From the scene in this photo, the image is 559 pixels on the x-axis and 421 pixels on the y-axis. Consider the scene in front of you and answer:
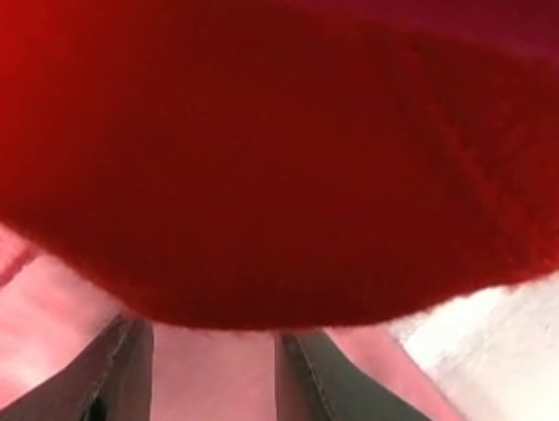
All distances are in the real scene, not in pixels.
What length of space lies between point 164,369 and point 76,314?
0.023 m

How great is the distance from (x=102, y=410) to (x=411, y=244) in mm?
52

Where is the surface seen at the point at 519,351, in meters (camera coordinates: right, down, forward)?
(0.058, 0.034, 0.189)

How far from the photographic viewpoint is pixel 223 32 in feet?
0.136

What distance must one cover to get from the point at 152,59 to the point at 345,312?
0.090 ft

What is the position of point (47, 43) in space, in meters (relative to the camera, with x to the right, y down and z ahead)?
(-0.013, -0.009, 0.041)

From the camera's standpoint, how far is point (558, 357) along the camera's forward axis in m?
0.192

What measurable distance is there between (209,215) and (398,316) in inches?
0.80

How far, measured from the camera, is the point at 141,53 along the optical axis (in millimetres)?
42

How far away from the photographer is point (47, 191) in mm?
47

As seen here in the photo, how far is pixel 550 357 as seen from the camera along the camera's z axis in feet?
0.628

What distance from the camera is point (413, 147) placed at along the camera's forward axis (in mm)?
48

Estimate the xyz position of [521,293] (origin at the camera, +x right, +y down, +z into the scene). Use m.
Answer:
(0.056, 0.019, 0.182)

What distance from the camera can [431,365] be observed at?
0.609 ft

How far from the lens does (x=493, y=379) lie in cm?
19.1

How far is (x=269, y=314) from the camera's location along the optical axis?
6.0cm
